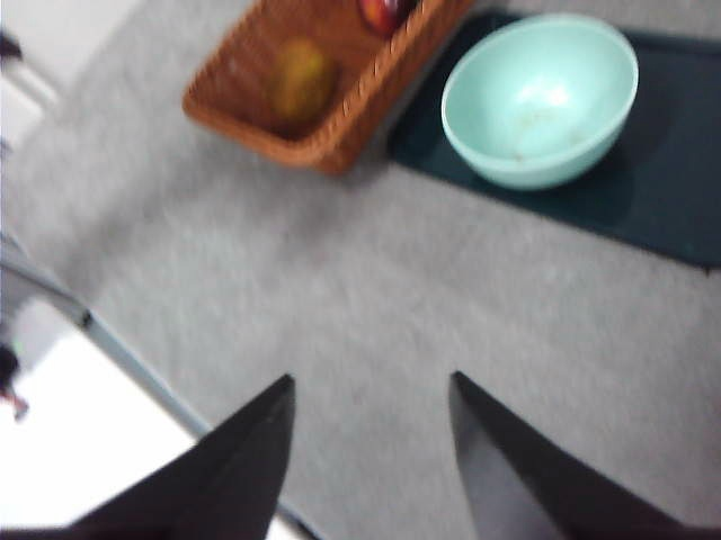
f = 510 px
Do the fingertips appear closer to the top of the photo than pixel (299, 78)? no
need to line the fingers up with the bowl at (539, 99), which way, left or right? right
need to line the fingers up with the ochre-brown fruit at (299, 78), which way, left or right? left
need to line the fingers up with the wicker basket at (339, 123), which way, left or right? left
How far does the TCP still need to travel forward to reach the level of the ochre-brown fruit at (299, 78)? 35.9 cm
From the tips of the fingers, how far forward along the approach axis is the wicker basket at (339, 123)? 28.7 cm
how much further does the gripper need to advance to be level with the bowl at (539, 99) 30.1 cm
